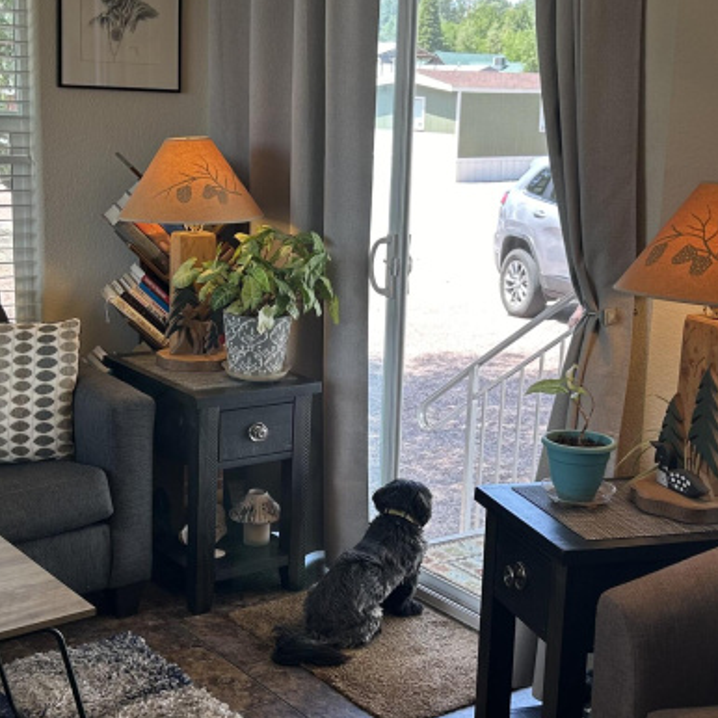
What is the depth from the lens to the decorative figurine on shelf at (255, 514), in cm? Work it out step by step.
Opposite edges: (255, 488), (255, 547)
True span across the line of sight ~ 18.1 cm
Span in the image = 547 - 488 = 59 px
Focal length ~ 1220 px
Depth = focal length * true span / span in the image = 1220 * 18.1 / 59 = 374.3 cm
